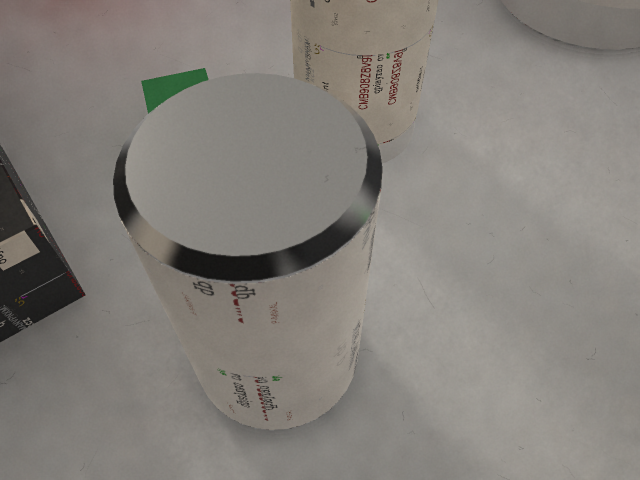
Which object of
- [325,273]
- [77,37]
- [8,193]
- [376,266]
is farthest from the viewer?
[77,37]

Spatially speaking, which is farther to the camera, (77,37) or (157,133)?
(77,37)

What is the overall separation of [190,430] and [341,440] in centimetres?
5.8

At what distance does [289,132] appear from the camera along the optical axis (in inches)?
5.72

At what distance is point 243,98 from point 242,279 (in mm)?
52

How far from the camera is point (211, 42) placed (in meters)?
0.35

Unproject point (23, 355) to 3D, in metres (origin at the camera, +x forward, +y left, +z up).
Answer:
(0.242, 0.123, -0.048)

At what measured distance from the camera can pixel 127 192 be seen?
0.14 metres

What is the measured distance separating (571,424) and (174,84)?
232 mm

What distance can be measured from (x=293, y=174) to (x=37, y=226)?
0.405ft

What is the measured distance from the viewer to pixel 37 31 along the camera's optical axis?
1.178ft

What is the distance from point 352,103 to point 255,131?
0.411 feet

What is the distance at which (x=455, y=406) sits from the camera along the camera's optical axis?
0.23 meters

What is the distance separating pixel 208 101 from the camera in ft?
0.50

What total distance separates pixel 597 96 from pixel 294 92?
0.792 ft

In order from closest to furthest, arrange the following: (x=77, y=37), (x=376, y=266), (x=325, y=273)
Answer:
(x=325, y=273) → (x=376, y=266) → (x=77, y=37)

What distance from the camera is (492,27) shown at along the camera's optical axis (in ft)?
1.18

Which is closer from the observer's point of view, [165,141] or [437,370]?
[165,141]

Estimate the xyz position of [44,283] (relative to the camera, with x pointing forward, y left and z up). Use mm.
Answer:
(236, 111, -18)

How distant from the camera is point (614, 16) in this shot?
326mm

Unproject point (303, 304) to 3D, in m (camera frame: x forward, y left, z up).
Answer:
(0.142, 0.004, -0.016)

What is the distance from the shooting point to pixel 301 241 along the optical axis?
0.13m

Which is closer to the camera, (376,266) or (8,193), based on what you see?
(8,193)
